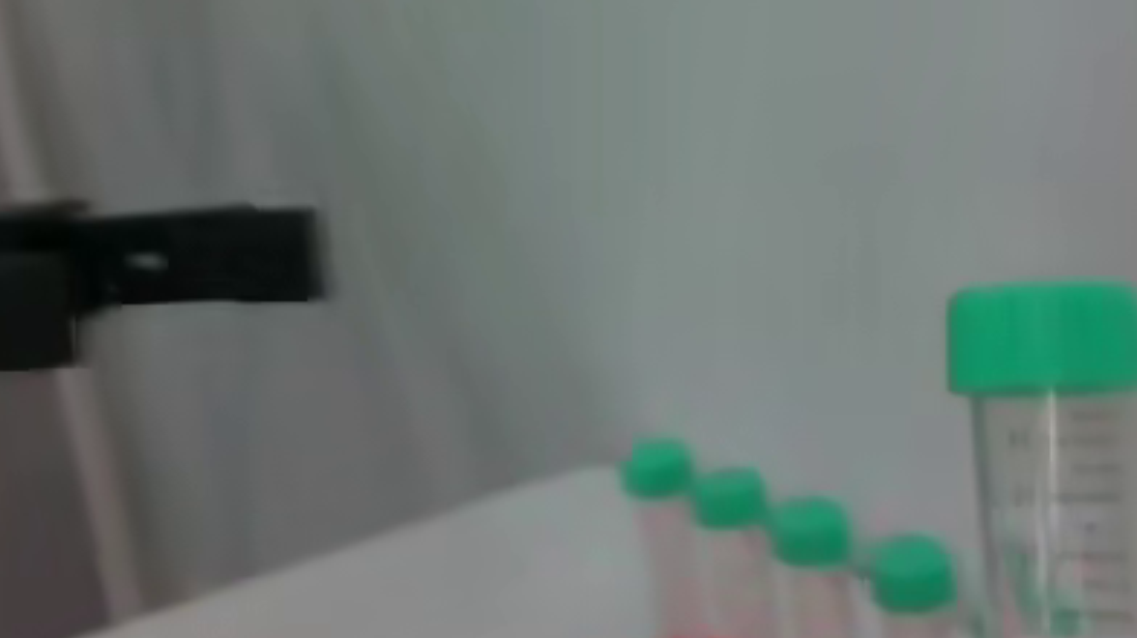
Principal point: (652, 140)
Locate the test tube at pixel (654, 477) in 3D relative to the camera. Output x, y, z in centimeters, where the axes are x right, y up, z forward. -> [0.1, -10.1, 52.9]
